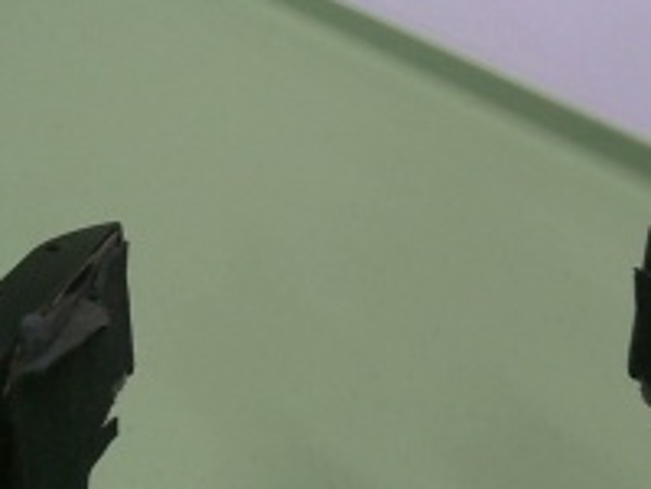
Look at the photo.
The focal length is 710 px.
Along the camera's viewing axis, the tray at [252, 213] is 9 inches out.
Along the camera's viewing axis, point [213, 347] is 8 inches out.
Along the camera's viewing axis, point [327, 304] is 8 inches out.
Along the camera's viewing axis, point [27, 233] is 9 inches out.
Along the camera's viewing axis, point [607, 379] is 7 inches out.
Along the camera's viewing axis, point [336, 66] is 10 inches out.
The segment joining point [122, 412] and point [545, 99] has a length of 6 inches.
